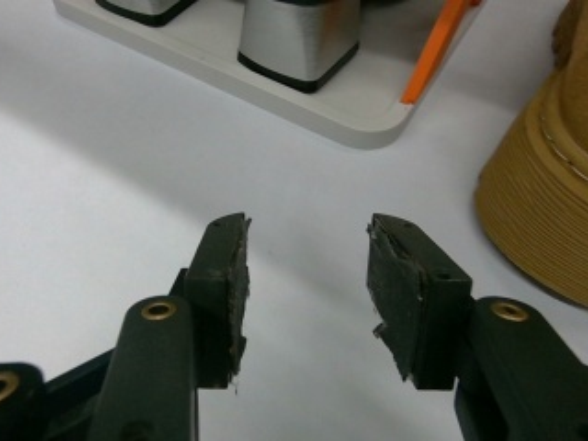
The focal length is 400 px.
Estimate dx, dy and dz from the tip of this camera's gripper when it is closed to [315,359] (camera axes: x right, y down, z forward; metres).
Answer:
(0.004, 0.042, 0.029)

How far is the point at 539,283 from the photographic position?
16.3 cm

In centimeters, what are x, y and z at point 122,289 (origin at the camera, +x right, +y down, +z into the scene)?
(-6.6, 2.6, 15.0)

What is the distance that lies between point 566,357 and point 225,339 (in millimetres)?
54

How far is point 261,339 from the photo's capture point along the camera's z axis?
14.4 cm

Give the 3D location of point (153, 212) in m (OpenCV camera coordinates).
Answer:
(-0.061, -0.004, 0.170)

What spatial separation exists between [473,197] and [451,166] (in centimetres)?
1.9

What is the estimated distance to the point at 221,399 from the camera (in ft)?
0.43

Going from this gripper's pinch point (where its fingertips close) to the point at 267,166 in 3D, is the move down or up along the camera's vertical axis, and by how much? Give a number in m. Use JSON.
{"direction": "up", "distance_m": 0.032}

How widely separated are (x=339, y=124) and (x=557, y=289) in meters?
0.11

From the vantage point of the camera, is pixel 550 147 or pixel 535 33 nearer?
pixel 550 147

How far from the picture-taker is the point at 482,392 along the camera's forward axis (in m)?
0.07

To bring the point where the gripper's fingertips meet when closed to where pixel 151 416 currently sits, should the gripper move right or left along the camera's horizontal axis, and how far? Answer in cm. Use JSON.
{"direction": "left", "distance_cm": 2.0}

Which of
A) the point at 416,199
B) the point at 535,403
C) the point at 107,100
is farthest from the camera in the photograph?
the point at 107,100

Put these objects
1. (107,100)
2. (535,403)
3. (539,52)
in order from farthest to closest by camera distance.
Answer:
1. (539,52)
2. (107,100)
3. (535,403)

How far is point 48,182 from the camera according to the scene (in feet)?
0.57

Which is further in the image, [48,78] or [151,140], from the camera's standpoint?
[48,78]

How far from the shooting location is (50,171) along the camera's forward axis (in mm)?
178

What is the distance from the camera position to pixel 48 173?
177 mm

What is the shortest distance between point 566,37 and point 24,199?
11.74 inches

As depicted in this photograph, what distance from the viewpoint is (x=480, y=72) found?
9.19 inches

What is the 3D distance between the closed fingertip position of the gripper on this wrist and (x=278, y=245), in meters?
0.05

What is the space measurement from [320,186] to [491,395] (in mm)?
126

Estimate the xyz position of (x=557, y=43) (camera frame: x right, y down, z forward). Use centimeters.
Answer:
(15.6, -10.5, 24.4)

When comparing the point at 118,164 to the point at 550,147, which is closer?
the point at 550,147

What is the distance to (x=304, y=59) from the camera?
0.624 ft

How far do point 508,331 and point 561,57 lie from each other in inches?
8.99
